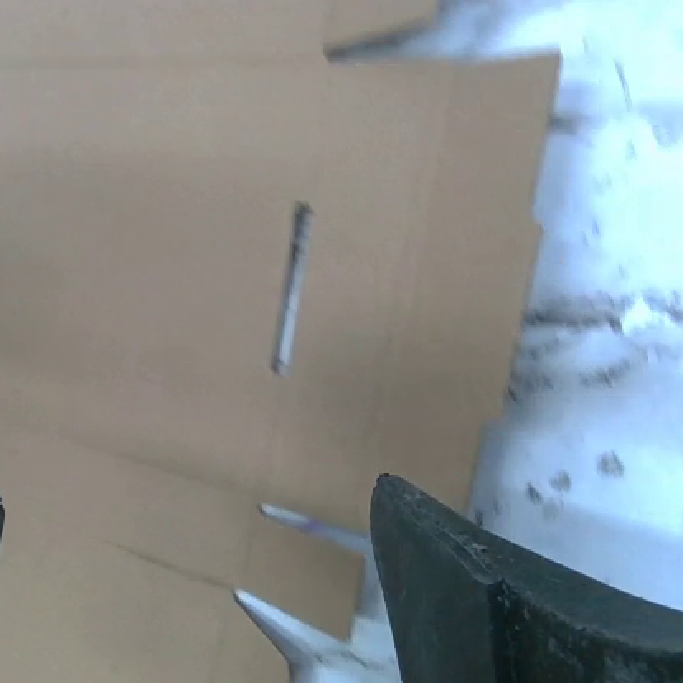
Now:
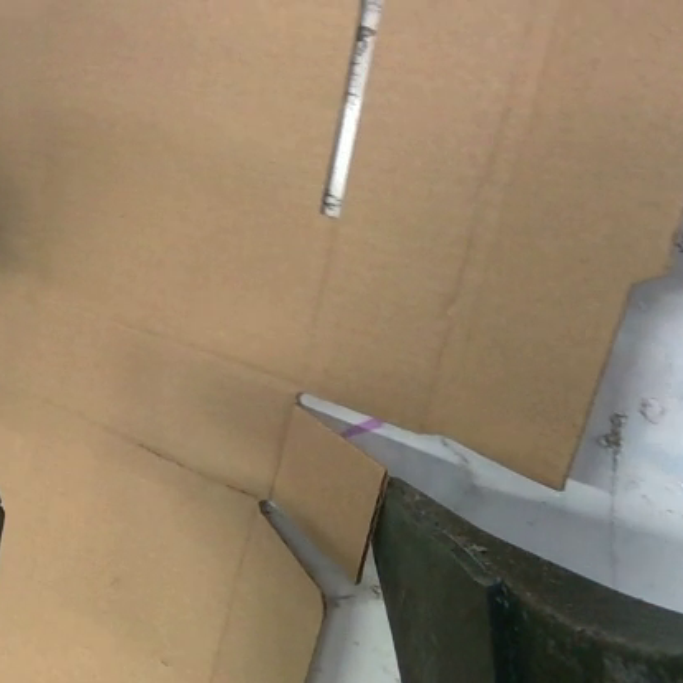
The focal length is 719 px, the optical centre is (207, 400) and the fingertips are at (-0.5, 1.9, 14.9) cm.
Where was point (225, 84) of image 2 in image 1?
[192, 279]
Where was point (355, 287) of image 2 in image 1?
[300, 423]
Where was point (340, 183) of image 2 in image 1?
[286, 351]
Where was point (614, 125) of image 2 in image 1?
[462, 320]
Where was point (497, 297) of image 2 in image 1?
[399, 430]
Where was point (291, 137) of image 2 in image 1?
[246, 318]
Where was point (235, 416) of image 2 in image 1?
[207, 523]
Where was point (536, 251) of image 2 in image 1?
[421, 400]
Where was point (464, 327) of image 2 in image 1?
[379, 451]
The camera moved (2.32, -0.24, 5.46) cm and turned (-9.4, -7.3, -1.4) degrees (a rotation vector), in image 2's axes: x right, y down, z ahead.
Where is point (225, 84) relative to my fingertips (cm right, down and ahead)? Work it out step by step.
Match in image 1: (192, 279)
Lens distortion: small
Without the rotation = (192, 279) rotated by (9.4, 7.3, 1.4) degrees = (290, 153)
Disparity in y = 153 - 84 = 69 px
Pixels from centre = 153 - 400 = -247 px
Depth = (focal length · move down - pixels from centre · move ahead) / disparity = (719 · (-0.24) - (-247) · 5.46) / 69 = (-172.56 - (-1348.62)) / 69 = 1176.06 / 69 = 17.0 cm
Right of the camera = (x - centre x) · depth / focal length = (225 - 207) · 17.0 / 719 = 0.4 cm
Down from the camera = (y - centre y) · depth / focal length = (84 - 400) · 17.0 / 719 = -7.5 cm
Offset = (right, down, depth) - fingertips = (0.4, -7.5, 17.0) - (-0.5, 1.9, 14.9) = (0.9, -9.4, 2.1) cm
Would closing now pinch that exact spot? no
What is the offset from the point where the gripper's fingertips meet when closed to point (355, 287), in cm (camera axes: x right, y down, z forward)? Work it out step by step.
Match in image 1: (300, 423)
Lens distortion: small
Without the rotation = (300, 423) rotated by (9.4, 7.3, 1.4) degrees = (397, 307)
Disparity in x = 397 - 355 = 42 px
Pixels from centre = 397 - 207 = 190 px
Depth = (focal length · move right - pixels from centre · move ahead) / disparity = (719 · 2.32 - 190 · 5.46) / 42 = (1668.08 - 1037.4) / 42 = 630.68 / 42 = 15.0 cm
Right of the camera = (x - centre x) · depth / focal length = (355 - 207) · 15.0 / 719 = 3.1 cm
Down from the camera = (y - centre y) · depth / focal length = (287 - 400) · 15.0 / 719 = -2.4 cm
Offset = (right, down, depth) - fingertips = (3.1, -2.4, 15.0) - (-0.5, 1.9, 14.9) = (3.6, -4.3, 0.1) cm
Would closing now pinch that exact spot? no
